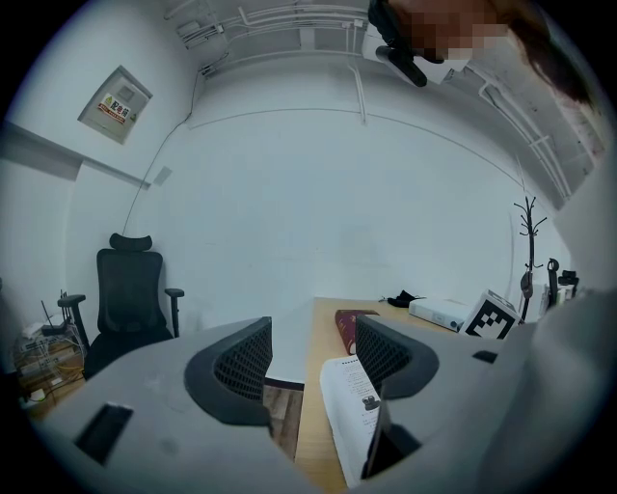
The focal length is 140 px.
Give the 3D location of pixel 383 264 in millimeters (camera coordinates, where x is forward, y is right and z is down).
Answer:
(823, 433, 114)

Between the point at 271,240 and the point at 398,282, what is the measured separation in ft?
2.698

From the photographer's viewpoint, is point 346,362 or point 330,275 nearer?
point 346,362

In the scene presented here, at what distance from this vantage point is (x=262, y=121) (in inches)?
35.35

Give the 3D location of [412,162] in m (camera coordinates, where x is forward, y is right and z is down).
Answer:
(0.843, 0.727, -0.602)

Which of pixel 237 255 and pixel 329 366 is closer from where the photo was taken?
pixel 329 366

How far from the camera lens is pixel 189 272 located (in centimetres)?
86.3

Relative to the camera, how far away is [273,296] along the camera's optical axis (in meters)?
0.836

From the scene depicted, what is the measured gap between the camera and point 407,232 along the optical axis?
2.707 feet

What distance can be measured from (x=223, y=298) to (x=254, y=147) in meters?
1.071

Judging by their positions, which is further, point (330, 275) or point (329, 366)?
point (330, 275)

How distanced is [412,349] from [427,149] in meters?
1.440

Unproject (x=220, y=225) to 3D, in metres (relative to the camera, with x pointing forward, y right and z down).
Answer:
(0.870, -0.601, -0.137)

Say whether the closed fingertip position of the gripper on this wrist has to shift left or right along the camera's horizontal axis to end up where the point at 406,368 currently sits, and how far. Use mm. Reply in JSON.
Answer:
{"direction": "right", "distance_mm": 31}

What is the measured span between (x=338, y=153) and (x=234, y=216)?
0.796m

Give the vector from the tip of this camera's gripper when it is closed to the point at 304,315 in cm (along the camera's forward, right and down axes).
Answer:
(71.4, -5.0, 36.7)

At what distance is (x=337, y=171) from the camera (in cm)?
85.7

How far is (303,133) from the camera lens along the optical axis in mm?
879

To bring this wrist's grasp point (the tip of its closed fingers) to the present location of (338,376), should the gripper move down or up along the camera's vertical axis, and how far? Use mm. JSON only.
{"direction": "down", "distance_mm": 217}

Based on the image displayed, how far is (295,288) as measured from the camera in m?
0.834

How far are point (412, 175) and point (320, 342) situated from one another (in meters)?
1.126

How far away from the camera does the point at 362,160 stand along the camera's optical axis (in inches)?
33.67

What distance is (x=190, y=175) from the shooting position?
2.959ft

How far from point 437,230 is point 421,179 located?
0.369 metres

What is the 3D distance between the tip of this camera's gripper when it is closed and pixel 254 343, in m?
0.058
